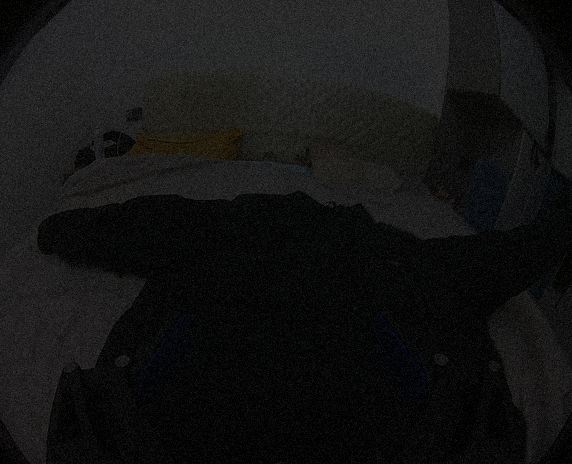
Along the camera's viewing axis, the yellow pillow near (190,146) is 88.4 cm out.
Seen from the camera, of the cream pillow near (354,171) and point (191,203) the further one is the cream pillow near (354,171).
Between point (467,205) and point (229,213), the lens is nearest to point (229,213).
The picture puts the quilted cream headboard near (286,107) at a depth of 95.1 cm.
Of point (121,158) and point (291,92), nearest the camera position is point (121,158).
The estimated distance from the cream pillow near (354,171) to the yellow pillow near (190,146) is 75.9 cm.
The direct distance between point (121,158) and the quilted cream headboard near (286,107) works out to 82.4 cm.
